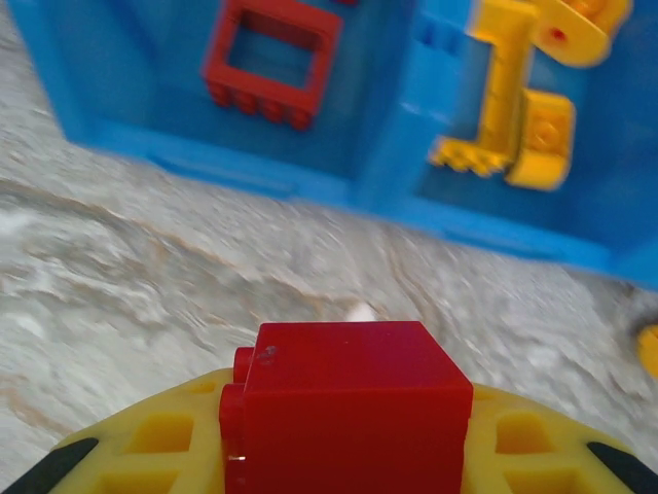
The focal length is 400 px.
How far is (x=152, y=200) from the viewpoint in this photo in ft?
0.81

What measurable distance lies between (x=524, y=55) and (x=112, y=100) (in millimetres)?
242

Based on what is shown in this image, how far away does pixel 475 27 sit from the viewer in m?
0.26

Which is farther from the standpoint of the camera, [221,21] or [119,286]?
[119,286]

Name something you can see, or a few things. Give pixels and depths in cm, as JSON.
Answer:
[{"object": "bin", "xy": [396, 129], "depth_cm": 16.1}]

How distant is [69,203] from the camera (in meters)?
0.24

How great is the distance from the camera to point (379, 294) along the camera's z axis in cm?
26.5

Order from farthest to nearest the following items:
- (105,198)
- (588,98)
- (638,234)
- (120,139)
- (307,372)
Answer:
(588,98) → (105,198) → (638,234) → (120,139) → (307,372)

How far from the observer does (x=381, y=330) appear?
0.09 metres

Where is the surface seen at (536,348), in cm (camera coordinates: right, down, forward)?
(14.2, 7.0, 28.1)

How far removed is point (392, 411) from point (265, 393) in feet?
0.07

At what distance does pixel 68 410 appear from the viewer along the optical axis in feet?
0.78

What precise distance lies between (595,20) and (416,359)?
0.28 m

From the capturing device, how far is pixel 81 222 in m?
0.24

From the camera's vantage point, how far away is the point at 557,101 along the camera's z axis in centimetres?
25.6

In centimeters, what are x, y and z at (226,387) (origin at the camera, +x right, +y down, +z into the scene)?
(-2.0, 2.6, 7.4)

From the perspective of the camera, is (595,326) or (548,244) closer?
(548,244)

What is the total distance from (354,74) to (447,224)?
11.9 centimetres
